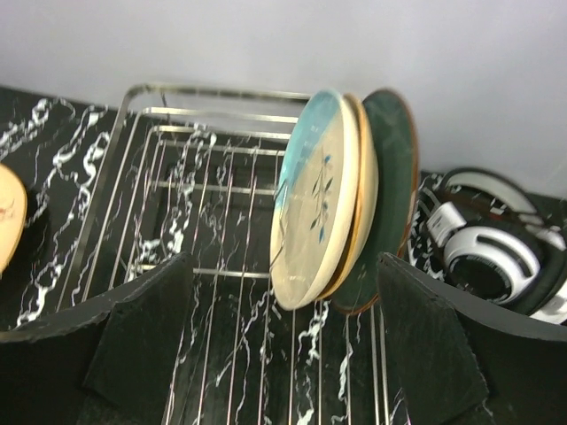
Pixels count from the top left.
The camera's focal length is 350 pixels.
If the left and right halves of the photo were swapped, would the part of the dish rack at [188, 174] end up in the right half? Yes.
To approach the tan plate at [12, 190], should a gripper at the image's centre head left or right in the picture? Left.
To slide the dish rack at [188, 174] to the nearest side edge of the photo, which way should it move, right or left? Left.
